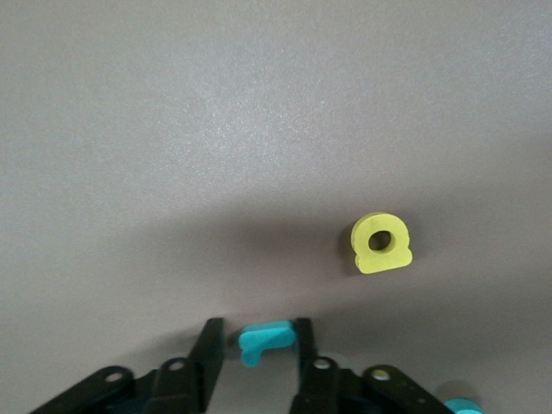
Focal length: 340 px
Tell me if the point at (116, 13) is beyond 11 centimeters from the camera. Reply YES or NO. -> YES
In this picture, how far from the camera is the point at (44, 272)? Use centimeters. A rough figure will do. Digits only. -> 15
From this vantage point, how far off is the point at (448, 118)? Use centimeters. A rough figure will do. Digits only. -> 15
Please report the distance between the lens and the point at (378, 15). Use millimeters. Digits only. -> 143
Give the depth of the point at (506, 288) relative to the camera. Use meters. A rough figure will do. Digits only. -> 0.15
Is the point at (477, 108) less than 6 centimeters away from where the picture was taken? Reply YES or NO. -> NO
